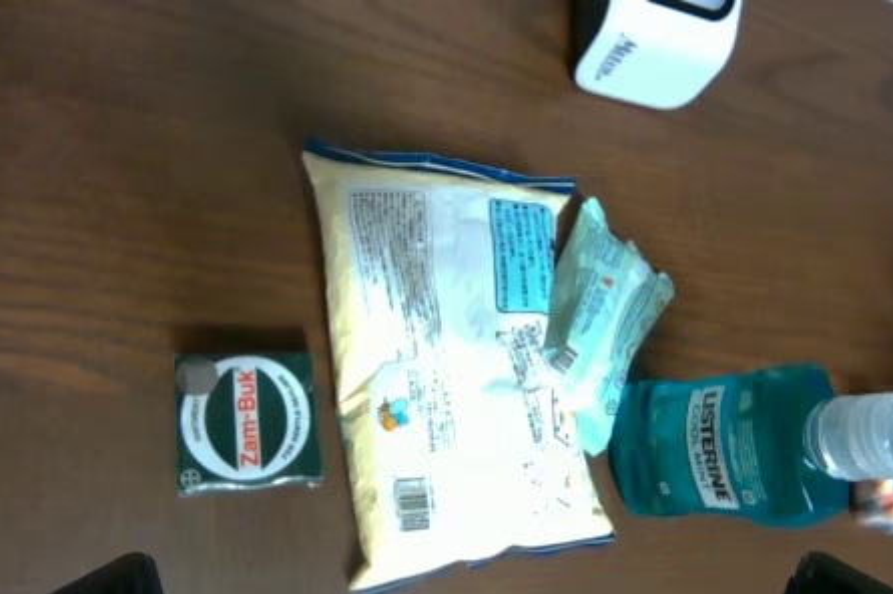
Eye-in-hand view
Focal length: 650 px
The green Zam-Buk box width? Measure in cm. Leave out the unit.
5.8
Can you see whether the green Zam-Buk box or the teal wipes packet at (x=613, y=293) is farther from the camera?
teal wipes packet
